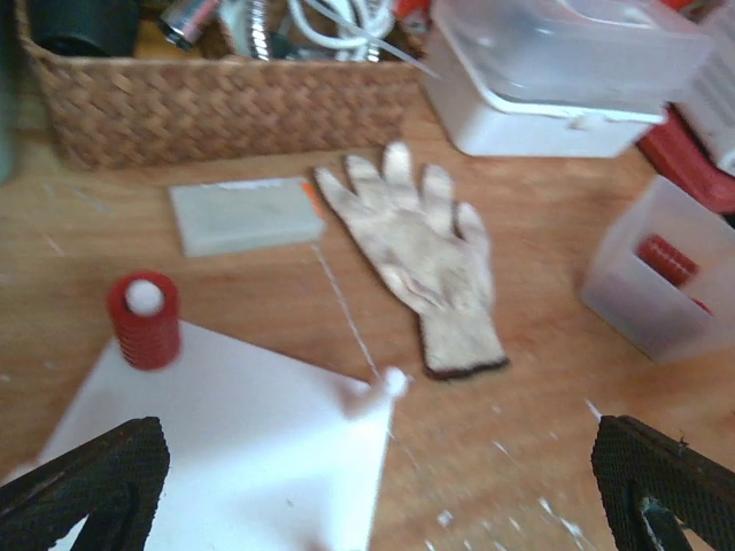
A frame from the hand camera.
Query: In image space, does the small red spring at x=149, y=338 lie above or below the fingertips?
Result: above
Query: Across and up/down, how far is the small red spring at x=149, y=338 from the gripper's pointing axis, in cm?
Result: 10.6 left, 4.1 down
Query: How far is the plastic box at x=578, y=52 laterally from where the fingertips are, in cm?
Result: 17.0 right
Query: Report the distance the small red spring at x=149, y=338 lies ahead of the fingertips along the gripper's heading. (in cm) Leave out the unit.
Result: 10.1
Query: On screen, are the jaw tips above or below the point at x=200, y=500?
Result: above
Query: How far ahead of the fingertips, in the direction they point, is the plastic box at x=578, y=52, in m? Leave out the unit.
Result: 0.359
